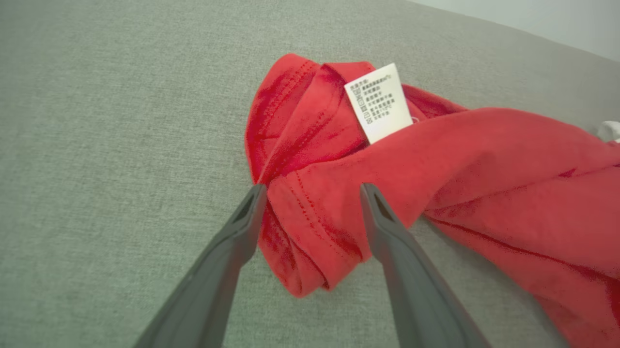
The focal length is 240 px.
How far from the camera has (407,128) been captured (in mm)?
120

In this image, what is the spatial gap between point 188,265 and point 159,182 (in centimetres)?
5.0

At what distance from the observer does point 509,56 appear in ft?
0.857

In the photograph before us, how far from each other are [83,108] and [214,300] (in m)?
0.163

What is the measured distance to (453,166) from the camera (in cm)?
11.2

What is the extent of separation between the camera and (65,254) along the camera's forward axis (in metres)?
0.109

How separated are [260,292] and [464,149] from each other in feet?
0.412

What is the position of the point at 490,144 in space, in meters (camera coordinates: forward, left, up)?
(0.116, -0.091, 0.020)

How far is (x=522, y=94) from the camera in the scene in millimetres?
221

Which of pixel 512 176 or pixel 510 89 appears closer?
pixel 512 176

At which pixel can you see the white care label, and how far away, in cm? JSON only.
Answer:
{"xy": [378, 102], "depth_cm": 11.8}

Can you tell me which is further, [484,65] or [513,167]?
[484,65]

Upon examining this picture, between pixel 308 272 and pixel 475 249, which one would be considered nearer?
pixel 308 272

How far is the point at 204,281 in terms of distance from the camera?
2.49 inches

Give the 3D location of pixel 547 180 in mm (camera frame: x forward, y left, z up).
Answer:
(126, -134, 2)

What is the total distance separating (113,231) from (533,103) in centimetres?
35.0

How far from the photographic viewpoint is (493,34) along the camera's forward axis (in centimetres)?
29.4

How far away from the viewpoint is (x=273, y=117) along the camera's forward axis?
0.136 meters
